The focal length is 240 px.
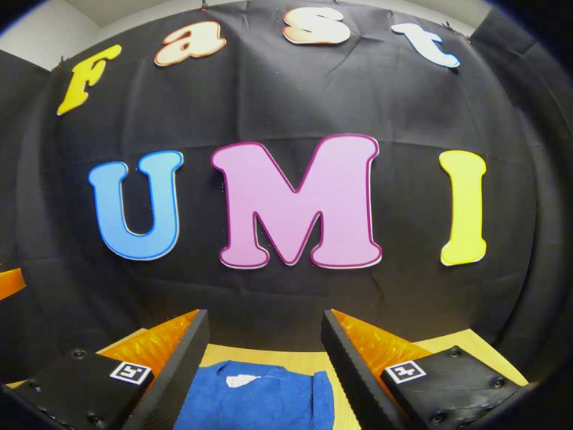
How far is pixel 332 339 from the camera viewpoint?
4.51 inches

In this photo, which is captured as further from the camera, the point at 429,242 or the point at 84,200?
the point at 84,200

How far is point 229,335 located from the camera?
0.56 m

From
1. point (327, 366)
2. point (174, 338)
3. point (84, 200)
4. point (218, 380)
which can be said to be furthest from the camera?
point (84, 200)

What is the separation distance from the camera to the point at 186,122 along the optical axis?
1.668 ft

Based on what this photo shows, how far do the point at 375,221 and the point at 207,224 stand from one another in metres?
0.37

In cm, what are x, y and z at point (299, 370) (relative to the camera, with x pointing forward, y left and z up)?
(46.0, -4.6, -42.9)

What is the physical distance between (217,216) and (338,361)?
45.8 centimetres

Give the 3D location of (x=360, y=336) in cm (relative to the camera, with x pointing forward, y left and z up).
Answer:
(10.5, -4.1, -7.2)

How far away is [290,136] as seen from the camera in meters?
0.48

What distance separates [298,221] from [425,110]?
0.45 meters

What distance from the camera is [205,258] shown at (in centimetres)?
52.7

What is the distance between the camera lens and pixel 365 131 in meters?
0.47

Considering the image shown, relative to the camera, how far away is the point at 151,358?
0.241 feet

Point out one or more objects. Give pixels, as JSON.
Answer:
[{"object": "garment", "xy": [258, 409]}]

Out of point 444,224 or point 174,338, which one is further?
point 444,224

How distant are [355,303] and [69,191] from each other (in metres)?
0.96

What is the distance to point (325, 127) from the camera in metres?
0.48
